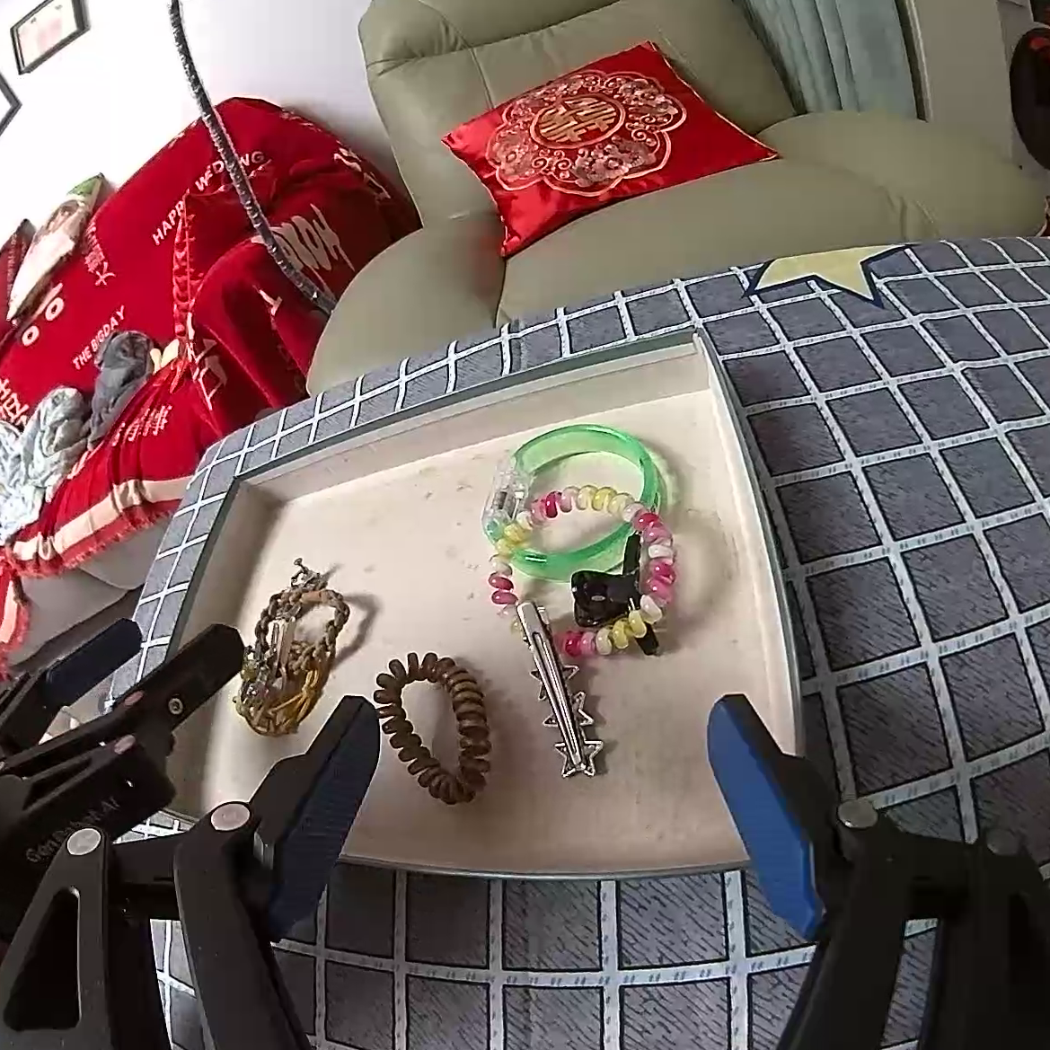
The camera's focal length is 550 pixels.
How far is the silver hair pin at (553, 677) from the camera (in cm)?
19.2
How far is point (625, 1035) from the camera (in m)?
0.123
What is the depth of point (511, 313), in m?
0.549
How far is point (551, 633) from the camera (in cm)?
19.7
